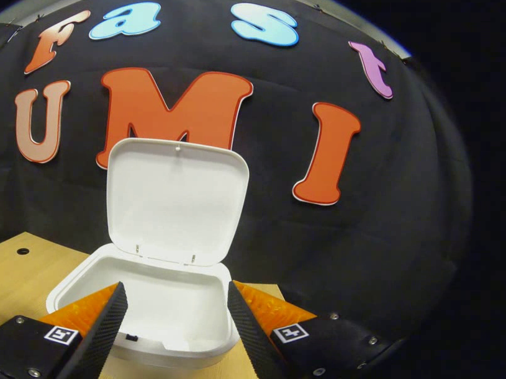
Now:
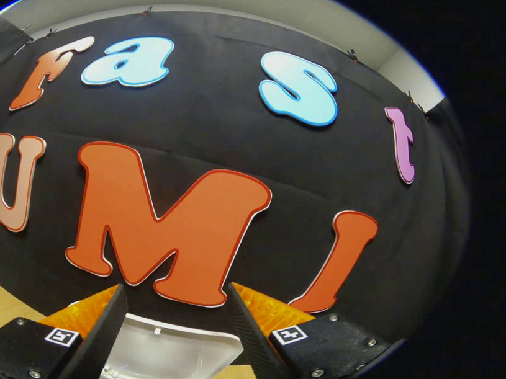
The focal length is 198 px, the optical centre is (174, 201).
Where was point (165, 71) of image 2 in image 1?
[158, 22]
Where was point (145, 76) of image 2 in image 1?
[143, 27]
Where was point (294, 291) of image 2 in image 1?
[295, 172]
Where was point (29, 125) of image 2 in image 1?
[50, 76]
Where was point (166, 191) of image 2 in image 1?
[172, 92]
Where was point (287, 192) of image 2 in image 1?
[266, 86]
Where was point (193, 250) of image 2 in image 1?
[200, 129]
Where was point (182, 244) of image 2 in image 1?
[191, 126]
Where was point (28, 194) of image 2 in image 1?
[58, 123]
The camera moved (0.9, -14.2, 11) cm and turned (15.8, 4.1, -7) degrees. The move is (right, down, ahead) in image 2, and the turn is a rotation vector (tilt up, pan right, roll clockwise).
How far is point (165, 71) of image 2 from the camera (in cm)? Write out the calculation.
Same point in image 1: (158, 22)
Lens distortion: too large to triangulate
Estimated depth ≈ 31.7 cm
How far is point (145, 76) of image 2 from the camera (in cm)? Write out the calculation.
Same point in image 1: (143, 27)
Lens distortion: too large to triangulate
Estimated depth ≈ 32.2 cm
